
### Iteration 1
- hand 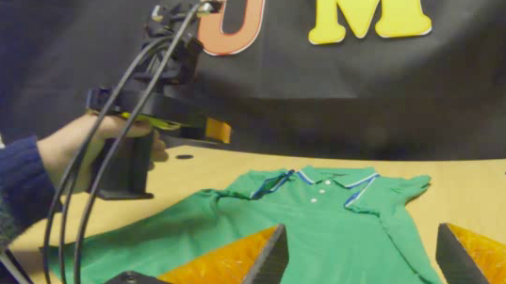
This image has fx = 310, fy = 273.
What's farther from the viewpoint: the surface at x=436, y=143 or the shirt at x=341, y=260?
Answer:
The surface at x=436, y=143
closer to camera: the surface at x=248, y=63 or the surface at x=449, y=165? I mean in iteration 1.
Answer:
The surface at x=449, y=165

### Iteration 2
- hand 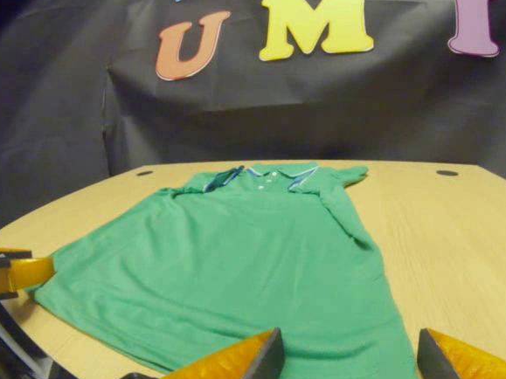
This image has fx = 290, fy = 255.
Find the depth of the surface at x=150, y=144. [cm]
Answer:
106.4 centimetres
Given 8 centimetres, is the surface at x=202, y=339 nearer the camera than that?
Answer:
Nope
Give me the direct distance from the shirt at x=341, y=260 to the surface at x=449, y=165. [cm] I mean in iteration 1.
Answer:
47.5 centimetres

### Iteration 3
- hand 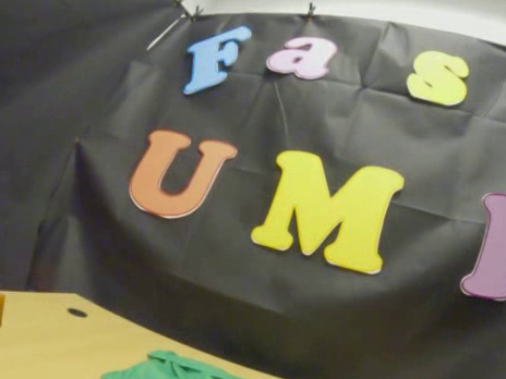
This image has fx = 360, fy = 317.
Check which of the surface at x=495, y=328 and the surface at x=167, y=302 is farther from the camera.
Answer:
The surface at x=167, y=302
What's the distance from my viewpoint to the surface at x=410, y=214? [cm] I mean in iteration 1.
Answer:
39.9 centimetres
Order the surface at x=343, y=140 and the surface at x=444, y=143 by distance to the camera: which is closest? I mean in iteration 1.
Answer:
The surface at x=444, y=143
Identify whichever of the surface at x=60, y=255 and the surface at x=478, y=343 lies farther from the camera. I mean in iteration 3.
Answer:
The surface at x=60, y=255
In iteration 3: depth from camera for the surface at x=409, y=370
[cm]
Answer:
69.4 centimetres
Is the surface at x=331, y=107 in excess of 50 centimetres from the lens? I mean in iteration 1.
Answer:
Yep
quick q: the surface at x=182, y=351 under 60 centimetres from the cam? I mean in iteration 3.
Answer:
Nope
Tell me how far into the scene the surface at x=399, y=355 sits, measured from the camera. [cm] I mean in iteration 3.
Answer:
71.4 centimetres
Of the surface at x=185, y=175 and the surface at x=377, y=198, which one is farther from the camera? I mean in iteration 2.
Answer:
The surface at x=185, y=175
